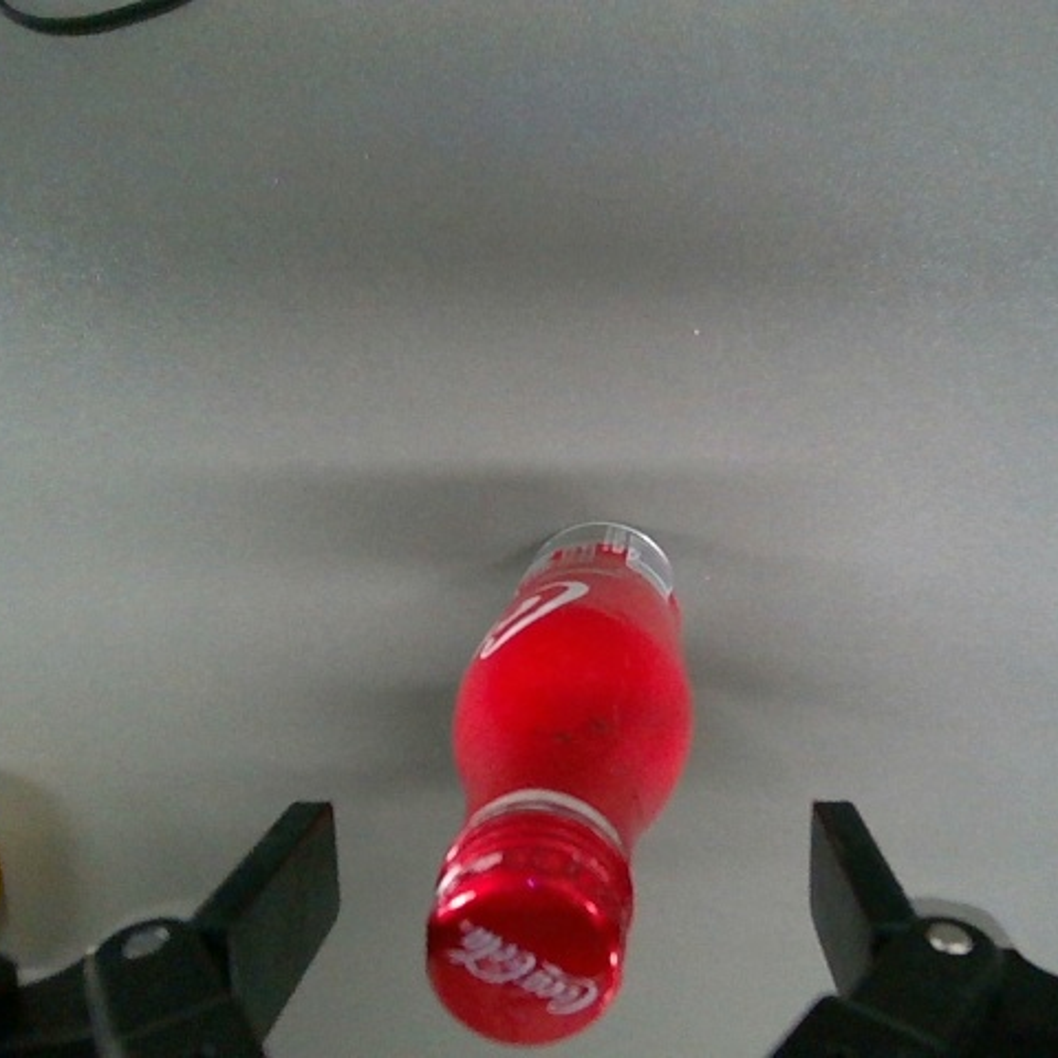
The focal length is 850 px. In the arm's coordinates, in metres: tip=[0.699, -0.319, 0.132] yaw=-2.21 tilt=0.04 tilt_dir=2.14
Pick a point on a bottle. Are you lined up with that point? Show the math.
Bottle: at (574, 721)
Where the gripper would land: (562, 821)
Gap right in the picture ≈ 0.002 m
Gap up in the picture ≈ 0.020 m
Picture right, in the arm's axes = (cos(yaw), sin(yaw)) = (cos(-2.21), sin(-2.21)) = (-0.597, -0.803)
Picture up, in the arm's axes = (-sin(yaw), cos(yaw)) = (0.803, -0.597)
Move = gap right · picture right + gap up · picture up = 0.002 · (-0.597, -0.803) + 0.020 · (0.803, -0.597) = (0.015, -0.014) m
Goal = tip + move = (0.699, -0.319) + (0.015, -0.014) = (0.714, -0.333) m
Distance to move = √(0.015² + (-0.014)²) = 0.021 m
Lined up (within 0.02 m)? 0.021 ≥ 0.02, so no
